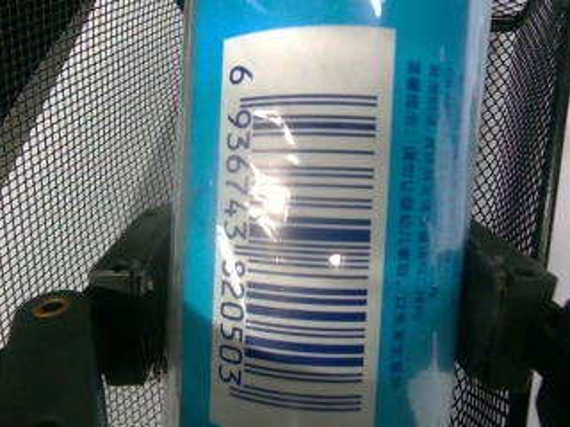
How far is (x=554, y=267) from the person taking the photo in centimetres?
14.7

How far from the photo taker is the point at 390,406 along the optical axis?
5.5 cm

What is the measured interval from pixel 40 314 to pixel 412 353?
0.06m

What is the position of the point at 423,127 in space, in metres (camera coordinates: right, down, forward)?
(0.018, -0.012, 0.053)

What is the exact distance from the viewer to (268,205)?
51 mm

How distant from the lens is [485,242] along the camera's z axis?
76mm

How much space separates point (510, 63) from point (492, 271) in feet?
0.44

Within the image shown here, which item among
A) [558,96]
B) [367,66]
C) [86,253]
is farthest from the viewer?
[86,253]

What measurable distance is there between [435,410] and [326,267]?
3.2 cm

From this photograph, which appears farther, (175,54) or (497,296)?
(175,54)

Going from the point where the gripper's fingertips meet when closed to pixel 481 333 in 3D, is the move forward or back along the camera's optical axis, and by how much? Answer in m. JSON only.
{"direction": "back", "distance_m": 0.043}

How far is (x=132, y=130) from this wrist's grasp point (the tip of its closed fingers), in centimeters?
13.6

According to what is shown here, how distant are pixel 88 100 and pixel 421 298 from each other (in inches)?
8.78

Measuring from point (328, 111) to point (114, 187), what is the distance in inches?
6.96

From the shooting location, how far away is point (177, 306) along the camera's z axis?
0.06 metres

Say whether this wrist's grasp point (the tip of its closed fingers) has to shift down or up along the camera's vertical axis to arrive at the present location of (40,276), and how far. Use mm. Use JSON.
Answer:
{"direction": "down", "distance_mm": 27}

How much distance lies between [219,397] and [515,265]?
0.05 meters

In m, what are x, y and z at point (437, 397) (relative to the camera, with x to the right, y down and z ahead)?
(0.024, 0.029, 0.062)

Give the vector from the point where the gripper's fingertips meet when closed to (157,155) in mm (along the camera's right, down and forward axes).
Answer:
(-69, -37, 86)

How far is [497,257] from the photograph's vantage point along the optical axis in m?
0.07

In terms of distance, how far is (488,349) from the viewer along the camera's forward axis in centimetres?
6.8

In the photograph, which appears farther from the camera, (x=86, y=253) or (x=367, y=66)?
(x=86, y=253)

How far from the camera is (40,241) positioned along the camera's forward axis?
0.20m

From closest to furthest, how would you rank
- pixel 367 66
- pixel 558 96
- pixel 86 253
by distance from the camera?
pixel 367 66, pixel 558 96, pixel 86 253

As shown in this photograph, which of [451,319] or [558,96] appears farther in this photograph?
[558,96]

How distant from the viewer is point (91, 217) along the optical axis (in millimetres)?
197

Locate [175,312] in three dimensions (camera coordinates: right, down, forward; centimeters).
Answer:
(-1.8, 1.6, 6.2)
